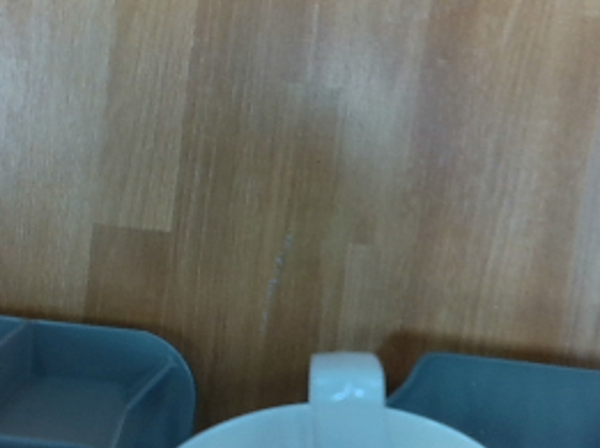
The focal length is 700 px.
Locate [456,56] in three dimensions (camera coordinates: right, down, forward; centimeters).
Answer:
(5.6, -6.0, 25.1)

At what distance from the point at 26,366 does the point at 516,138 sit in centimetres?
18.7

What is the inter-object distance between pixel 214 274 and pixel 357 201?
0.058 metres

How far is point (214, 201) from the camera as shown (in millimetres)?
251

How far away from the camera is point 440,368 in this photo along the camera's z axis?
24.2 cm

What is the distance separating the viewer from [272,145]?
25.0cm

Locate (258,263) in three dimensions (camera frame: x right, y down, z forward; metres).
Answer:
(-0.015, 0.014, 0.255)

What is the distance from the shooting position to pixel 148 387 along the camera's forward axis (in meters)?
0.236

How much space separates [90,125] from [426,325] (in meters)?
0.141

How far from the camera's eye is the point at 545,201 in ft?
0.853

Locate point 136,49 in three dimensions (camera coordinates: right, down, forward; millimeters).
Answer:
(-56, -60, 243)

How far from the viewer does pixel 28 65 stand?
24.1 cm

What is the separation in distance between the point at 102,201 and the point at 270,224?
60 millimetres

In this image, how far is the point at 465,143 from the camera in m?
0.255

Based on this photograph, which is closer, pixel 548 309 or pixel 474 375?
pixel 474 375

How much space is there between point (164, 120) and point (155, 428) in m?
0.106

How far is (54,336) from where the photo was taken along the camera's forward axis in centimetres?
23.9

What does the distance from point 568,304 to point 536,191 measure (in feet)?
0.146

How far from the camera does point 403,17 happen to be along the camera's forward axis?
0.814ft
